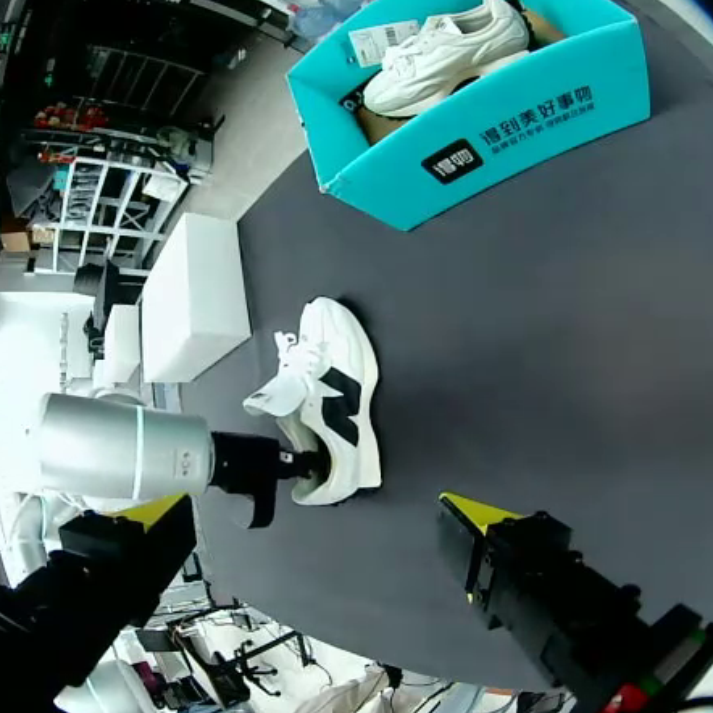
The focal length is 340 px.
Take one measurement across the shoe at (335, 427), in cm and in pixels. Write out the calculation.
Physical span ~ 24.3 cm
Edges: (285, 334), (367, 486)
Apparent span = sqrt((367 - 285)**2 + (486 - 334)**2) = 173 px
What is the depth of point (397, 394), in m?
0.439
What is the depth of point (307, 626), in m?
0.589
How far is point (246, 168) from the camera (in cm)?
225.5
